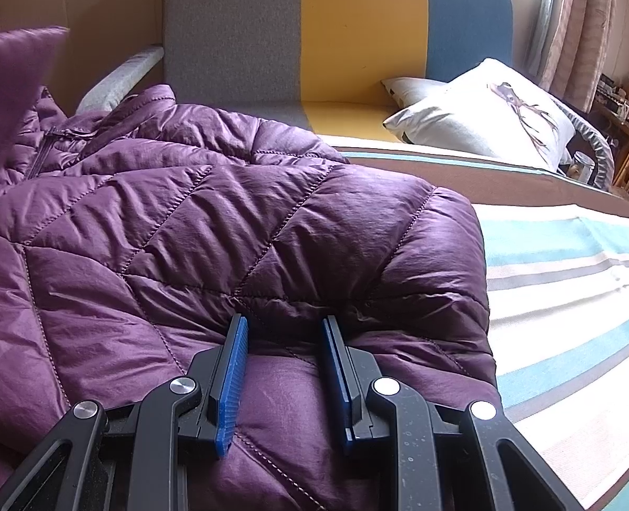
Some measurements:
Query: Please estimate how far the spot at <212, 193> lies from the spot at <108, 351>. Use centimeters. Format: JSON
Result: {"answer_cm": 7.6}
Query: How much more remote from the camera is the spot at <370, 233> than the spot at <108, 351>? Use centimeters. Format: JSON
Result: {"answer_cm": 2.8}
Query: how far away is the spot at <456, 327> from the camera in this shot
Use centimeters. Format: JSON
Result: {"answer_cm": 10.4}
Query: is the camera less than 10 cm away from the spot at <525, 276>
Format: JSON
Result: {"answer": false}
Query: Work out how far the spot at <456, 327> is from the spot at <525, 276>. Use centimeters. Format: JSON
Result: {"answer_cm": 12.1}
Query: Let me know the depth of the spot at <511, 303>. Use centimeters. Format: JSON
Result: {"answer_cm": 16.7}
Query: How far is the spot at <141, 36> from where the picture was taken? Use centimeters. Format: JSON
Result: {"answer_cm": 88.3}
